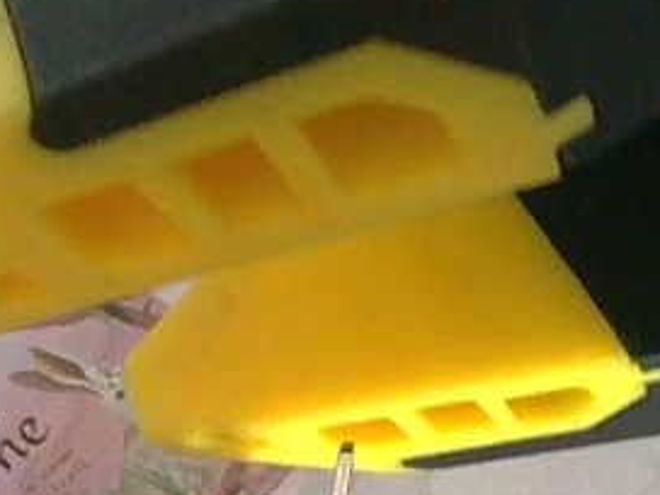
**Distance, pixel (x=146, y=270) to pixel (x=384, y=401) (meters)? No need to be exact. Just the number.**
0.04

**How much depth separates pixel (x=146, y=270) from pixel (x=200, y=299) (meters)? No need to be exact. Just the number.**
0.05

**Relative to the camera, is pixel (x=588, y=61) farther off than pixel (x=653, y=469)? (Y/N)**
N.

